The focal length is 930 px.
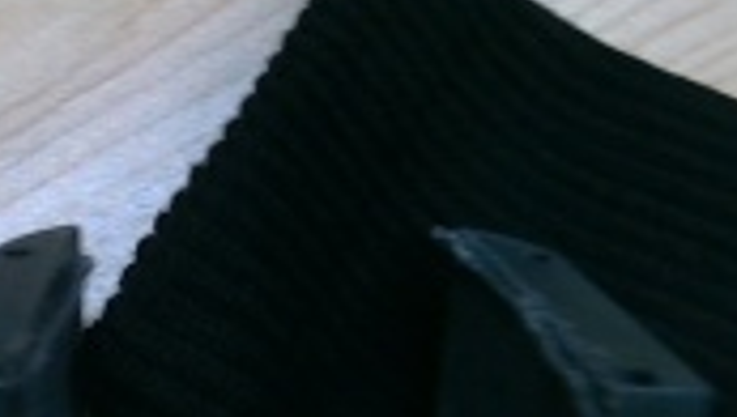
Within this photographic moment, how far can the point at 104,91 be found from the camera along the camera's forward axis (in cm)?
12.2

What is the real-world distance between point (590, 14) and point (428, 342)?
6.7 centimetres

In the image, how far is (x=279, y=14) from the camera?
0.133 m

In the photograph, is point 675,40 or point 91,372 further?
point 675,40

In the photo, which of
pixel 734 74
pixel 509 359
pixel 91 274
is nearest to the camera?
pixel 509 359

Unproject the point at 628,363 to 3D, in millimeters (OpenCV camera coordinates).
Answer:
(19, 12, 76)

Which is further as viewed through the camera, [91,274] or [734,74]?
[734,74]

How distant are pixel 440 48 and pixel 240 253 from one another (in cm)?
3.7

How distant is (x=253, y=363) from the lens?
3.61 inches

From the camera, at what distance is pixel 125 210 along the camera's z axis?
11.5 centimetres

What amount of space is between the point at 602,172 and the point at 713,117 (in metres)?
0.016

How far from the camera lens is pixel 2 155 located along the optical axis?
114mm

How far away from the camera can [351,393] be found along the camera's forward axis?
96 millimetres

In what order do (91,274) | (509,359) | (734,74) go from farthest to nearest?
(734,74), (91,274), (509,359)

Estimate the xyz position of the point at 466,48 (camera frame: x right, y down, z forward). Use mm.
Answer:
(11, -19, 116)

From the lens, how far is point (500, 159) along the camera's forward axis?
112mm

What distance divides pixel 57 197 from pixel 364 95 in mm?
41

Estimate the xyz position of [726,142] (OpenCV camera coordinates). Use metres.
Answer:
(0.041, -0.007, 0.119)

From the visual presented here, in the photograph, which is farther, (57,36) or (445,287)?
(57,36)

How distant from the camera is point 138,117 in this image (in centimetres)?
12.1

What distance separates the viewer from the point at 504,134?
0.115 meters
